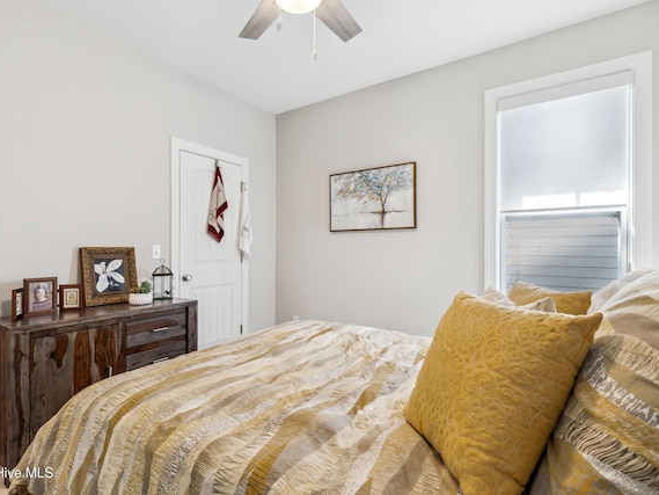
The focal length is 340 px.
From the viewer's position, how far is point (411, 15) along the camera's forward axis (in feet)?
8.12

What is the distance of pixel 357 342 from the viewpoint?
1.87 meters

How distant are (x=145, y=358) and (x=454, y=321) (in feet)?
7.13

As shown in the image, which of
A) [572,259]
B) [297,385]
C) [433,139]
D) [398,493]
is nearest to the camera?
[398,493]

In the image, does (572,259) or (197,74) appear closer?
(572,259)

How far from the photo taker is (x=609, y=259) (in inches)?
99.9

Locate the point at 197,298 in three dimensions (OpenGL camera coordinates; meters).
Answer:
(-1.30, -0.50, -3.29)

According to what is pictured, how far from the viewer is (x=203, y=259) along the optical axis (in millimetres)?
3365

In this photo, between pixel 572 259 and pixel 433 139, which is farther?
pixel 433 139

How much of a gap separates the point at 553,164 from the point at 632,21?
1026 mm

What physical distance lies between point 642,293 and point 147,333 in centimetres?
257

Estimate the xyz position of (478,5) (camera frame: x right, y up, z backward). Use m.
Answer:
(1.03, 1.68, -2.39)

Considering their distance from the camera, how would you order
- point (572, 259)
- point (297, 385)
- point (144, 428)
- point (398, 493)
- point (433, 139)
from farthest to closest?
1. point (433, 139)
2. point (572, 259)
3. point (297, 385)
4. point (144, 428)
5. point (398, 493)

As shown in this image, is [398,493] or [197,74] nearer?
[398,493]

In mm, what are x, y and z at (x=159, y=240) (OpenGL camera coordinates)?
(-1517, 62, -2968)

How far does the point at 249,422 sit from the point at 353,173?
3.01 metres

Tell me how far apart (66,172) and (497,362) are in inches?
114

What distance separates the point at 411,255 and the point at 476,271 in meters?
0.60

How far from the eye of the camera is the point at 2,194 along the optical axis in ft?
6.80

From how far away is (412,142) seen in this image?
3.32 meters

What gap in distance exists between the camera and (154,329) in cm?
239

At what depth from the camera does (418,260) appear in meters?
3.28

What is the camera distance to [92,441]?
1088 millimetres
